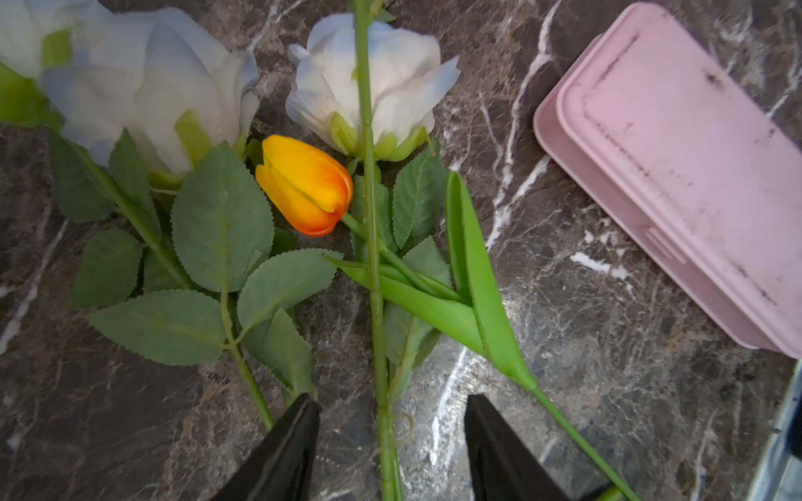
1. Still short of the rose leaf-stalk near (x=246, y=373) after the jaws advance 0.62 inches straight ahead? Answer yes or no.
yes
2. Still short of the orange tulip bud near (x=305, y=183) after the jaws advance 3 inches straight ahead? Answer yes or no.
no
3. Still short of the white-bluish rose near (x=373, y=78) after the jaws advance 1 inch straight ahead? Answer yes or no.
yes
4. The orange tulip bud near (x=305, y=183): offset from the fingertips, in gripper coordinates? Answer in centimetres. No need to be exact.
In the gripper's own frame, the offset from the fingertips to the orange tulip bud near (x=305, y=183) is 4 centimetres to the left, 6 centimetres up and 5 centimetres forward.
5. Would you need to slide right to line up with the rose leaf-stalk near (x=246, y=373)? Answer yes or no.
no
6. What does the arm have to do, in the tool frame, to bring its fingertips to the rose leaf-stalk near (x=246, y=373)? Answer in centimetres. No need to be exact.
In the end effector's own frame, reaching the rose leaf-stalk near (x=246, y=373) takes a move of 7 centimetres to the left, 2 centimetres down and 3 centimetres forward.
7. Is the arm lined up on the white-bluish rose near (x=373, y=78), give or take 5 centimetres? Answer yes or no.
no
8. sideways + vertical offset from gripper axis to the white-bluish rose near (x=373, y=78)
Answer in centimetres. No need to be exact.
Go 1 centimetre to the left and 9 centimetres up.
